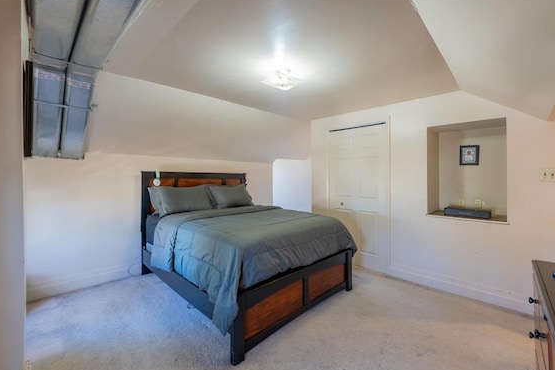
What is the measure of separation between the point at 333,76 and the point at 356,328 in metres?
2.10

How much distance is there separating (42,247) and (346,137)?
362 cm

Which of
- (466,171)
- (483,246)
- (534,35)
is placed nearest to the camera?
(534,35)

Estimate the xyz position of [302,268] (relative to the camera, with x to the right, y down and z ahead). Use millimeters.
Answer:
(228, 723, 2278)

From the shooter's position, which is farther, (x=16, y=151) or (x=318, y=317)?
(x=318, y=317)

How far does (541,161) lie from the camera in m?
2.13

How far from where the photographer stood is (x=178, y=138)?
3.31 m

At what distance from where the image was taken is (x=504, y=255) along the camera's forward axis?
235 cm

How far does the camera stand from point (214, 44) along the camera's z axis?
166 cm

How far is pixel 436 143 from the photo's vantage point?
3028 millimetres

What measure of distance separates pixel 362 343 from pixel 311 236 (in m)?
0.90

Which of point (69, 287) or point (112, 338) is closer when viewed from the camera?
point (112, 338)

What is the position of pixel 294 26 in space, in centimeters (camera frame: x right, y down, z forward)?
(10, -90, 142)

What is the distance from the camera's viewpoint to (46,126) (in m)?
2.21

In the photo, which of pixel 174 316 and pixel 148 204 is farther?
pixel 148 204

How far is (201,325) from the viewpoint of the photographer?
2223mm

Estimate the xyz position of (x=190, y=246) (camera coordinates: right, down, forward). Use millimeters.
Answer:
(-716, 507, 2224)

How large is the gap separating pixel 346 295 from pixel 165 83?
2720mm

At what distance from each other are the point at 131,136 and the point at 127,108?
1.46 ft

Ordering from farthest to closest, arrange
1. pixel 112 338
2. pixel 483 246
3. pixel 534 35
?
pixel 483 246 → pixel 112 338 → pixel 534 35

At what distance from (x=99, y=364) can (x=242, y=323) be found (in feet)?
3.15

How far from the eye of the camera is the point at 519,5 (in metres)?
0.82

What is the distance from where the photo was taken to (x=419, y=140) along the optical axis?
111 inches
